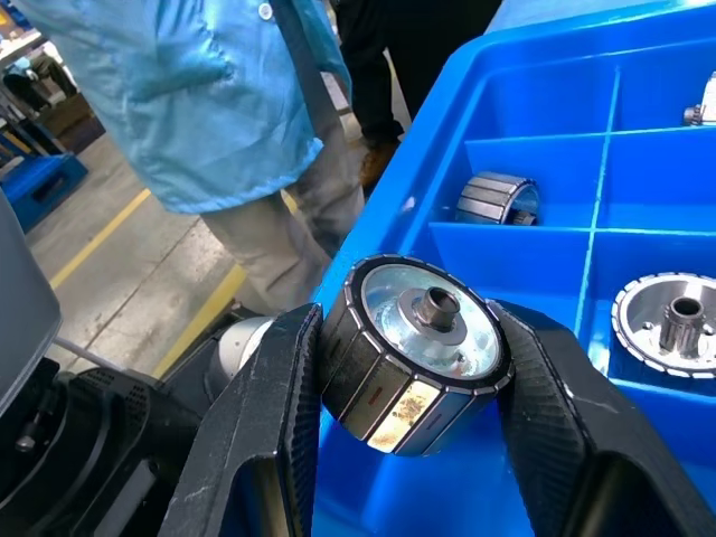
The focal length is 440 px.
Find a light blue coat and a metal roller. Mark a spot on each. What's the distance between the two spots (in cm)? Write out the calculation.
Light blue coat: at (190, 83), depth ≈ 55.5 cm
Metal roller: at (416, 358), depth ≈ 7.5 cm
Gap in the image plane ≈ 33.0 cm
Depth gap = 55.5 − 7.5 = 48.0 cm
Distance = √(gap in the image plane² + depth gap²) = √(33.0² + 48.0²) = 58.2 cm
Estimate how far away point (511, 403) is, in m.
0.08
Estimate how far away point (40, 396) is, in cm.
21.1
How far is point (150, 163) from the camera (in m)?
0.61
